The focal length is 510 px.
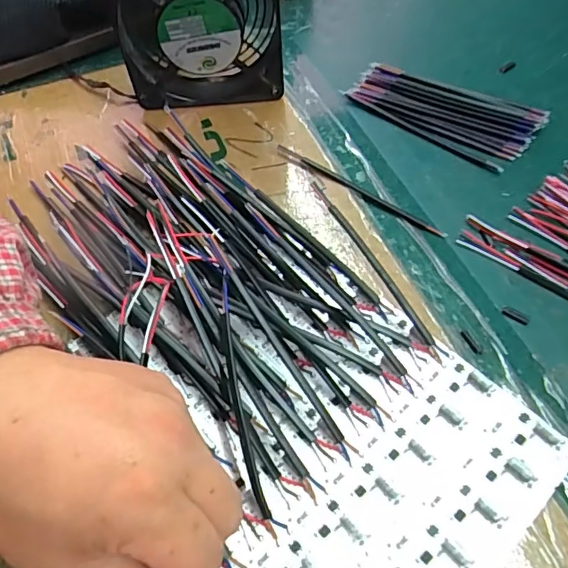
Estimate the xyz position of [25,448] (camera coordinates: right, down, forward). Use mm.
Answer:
(-89, 57, 175)

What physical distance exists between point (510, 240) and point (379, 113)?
15.1cm

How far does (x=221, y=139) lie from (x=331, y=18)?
0.634 ft

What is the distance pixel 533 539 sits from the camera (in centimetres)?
23.5

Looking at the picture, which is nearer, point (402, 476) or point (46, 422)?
point (46, 422)

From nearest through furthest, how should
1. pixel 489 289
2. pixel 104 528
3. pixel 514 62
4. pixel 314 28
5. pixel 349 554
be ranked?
pixel 104 528, pixel 349 554, pixel 489 289, pixel 514 62, pixel 314 28

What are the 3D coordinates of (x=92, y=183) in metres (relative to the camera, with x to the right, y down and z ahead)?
(-0.142, -0.075, 0.376)

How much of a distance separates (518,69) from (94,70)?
0.37 meters

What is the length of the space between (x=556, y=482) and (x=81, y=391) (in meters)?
0.23

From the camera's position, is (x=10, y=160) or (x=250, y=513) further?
(x=10, y=160)

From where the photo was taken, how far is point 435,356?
0.942 feet

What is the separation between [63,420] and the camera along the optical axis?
0.18 metres

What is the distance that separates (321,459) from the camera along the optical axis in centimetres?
26.1

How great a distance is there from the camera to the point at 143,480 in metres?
0.17

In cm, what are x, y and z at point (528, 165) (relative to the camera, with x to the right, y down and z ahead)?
(17.7, -8.6, 36.8)

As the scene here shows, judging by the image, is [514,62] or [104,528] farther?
[514,62]

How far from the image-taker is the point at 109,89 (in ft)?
1.41

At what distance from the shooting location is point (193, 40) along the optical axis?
1.217 ft

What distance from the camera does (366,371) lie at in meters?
0.28

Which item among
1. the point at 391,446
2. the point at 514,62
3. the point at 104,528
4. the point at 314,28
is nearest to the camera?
the point at 104,528

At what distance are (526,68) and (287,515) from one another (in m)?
0.40

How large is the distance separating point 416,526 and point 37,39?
47.1 cm

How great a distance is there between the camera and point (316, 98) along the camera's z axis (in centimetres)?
42.9
